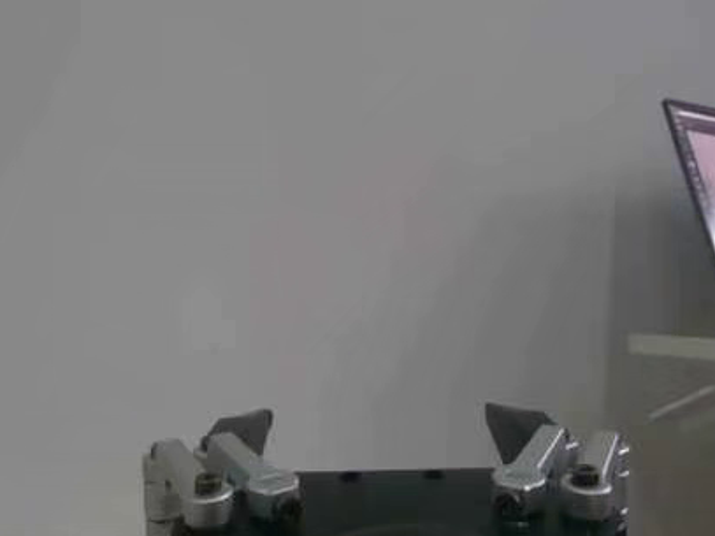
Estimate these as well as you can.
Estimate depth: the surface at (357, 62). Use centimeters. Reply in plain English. The surface at (357, 62) is at a depth of 58.8 cm.
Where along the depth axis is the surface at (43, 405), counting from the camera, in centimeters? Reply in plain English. Relative to the camera, the surface at (43, 405) sits at a depth of 49.3 cm.
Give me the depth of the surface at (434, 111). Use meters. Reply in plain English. Along the camera's viewing axis, the surface at (434, 111) is 0.607 m out.
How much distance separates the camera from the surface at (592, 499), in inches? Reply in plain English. The z-distance from the camera to the surface at (592, 499) is 5.7 in.
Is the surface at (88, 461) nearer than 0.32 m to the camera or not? No
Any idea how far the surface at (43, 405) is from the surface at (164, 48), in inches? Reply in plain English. Taking depth into account, the surface at (43, 405) and the surface at (164, 48) are 13.1 in apart.
